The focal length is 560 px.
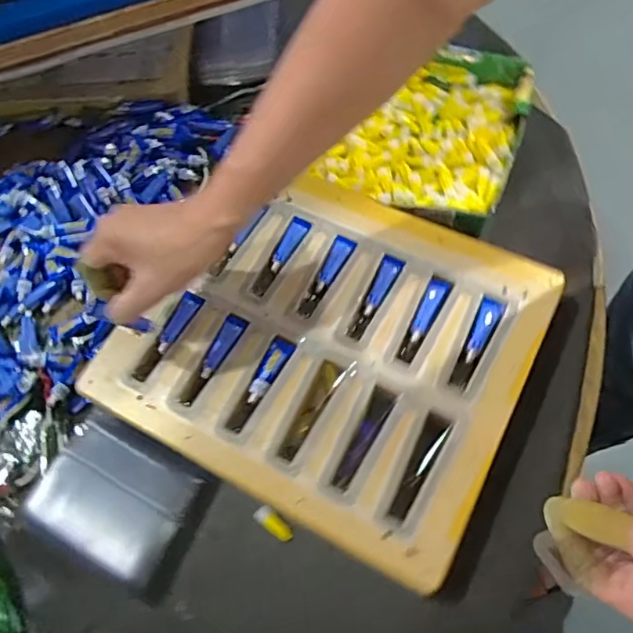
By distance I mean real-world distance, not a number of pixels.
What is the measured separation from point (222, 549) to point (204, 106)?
47.5 centimetres

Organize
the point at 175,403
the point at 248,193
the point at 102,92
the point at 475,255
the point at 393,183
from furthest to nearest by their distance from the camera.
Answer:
1. the point at 102,92
2. the point at 393,183
3. the point at 475,255
4. the point at 175,403
5. the point at 248,193

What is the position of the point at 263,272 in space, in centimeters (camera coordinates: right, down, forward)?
(-5.0, -4.2, 53.0)

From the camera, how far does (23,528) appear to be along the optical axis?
0.464m

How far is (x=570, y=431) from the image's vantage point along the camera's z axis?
49.8 centimetres

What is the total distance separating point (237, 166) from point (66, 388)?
26.2 cm

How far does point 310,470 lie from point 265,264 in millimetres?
197

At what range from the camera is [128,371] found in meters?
0.492

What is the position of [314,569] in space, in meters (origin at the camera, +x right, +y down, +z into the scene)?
(-0.002, 0.202, 0.450)

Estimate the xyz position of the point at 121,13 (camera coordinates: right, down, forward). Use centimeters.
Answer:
(-19.0, -29.5, 55.0)

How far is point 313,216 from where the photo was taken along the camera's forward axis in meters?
0.551

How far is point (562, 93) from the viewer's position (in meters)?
0.613

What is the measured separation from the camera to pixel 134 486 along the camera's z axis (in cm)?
46.5

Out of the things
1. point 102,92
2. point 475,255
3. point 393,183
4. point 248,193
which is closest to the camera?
point 248,193

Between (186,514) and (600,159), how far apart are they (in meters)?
0.563

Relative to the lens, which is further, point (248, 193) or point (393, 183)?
point (393, 183)

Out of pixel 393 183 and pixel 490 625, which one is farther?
pixel 393 183

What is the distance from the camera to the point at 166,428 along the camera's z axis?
46.9 cm

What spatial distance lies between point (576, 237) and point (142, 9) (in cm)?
48.2

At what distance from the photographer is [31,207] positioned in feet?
1.931

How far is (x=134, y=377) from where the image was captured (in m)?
0.488

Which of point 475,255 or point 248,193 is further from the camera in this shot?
point 475,255

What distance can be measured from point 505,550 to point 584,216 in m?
0.330
